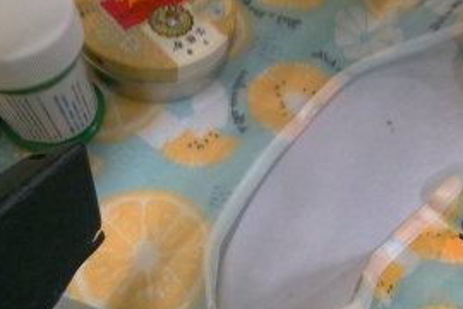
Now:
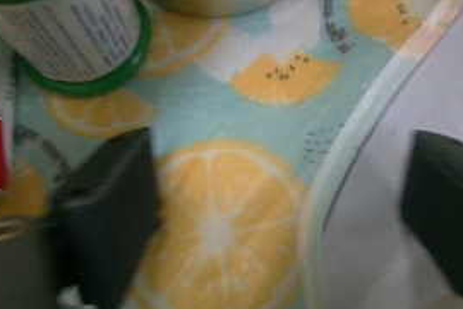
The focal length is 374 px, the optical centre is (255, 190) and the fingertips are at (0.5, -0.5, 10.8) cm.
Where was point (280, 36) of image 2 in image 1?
[199, 118]
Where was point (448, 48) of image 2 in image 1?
[312, 133]
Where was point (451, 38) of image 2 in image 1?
[314, 127]
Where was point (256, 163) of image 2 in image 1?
[177, 206]
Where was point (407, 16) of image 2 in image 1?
[286, 110]
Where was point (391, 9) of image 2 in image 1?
[276, 104]
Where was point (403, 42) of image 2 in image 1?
[282, 128]
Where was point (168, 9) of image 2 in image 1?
[120, 94]
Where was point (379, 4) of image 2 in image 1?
[268, 100]
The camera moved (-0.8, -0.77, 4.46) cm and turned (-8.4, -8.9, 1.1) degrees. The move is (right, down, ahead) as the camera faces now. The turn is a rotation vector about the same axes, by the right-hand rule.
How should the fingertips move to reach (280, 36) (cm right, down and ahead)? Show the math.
Match in image 1: (199, 118)
Lens distortion: small
Corrected for the turn = (199, 118) rotated by (8.4, 8.9, -1.1) degrees = (255, 61)
Parallax in x = 255 - 280 = -25 px
Pixels from centre = 255 - 255 = 0 px
Depth = (focal length * move right - pixels from centre * move ahead) / parallax = (374 * (-0.8) - 0 * 4.46) / (-25) = (-299.2 - 0) / (-25) = -299.2 / (-25) = 12.0 cm
Right of the camera = (x - centre x) * depth / focal length = (280 - 255) * 12.0 / 374 = 0.8 cm
Down from the camera = (y - centre y) * depth / focal length = (36 - 190) * 12.0 / 374 = -4.9 cm
Offset = (right, down, depth) - fingertips = (0.8, -4.9, 12.0) - (0.5, -0.5, 10.8) = (0.3, -4.4, 1.2) cm
Between the fingers? no
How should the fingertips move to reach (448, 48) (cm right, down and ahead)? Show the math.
Match in image 1: (312, 133)
Lens distortion: small
Corrected for the turn = (312, 133) rotated by (8.4, 8.9, -1.1) degrees = (375, 70)
Parallax in x = 375 - 448 = -73 px
Pixels from centre = 375 - 255 = 120 px
Depth = (focal length * move right - pixels from centre * move ahead) / parallax = (374 * (-0.8) - 120 * 4.46) / (-73) = (-299.2 - 535.2) / (-73) = -834.4 / (-73) = 11.4 cm
Right of the camera = (x - centre x) * depth / focal length = (448 - 255) * 11.4 / 374 = 5.9 cm
Down from the camera = (y - centre y) * depth / focal length = (48 - 190) * 11.4 / 374 = -4.3 cm
Offset = (right, down, depth) - fingertips = (5.9, -4.3, 11.4) - (0.5, -0.5, 10.8) = (5.4, -3.8, 0.6) cm
Between the fingers? no
